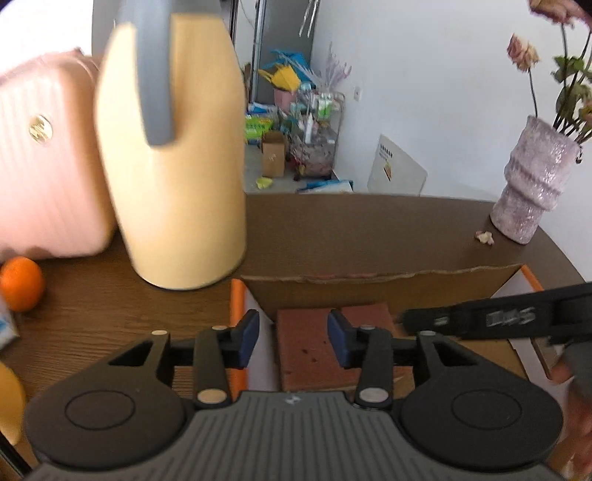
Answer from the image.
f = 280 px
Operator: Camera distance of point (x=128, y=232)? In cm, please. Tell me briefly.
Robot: It's 22.5 cm away.
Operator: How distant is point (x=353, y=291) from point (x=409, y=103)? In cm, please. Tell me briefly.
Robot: 117.3 cm or so.
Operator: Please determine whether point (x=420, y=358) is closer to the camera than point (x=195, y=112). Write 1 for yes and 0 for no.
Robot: 1
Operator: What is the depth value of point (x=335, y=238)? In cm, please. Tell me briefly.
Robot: The depth is 35.6 cm.
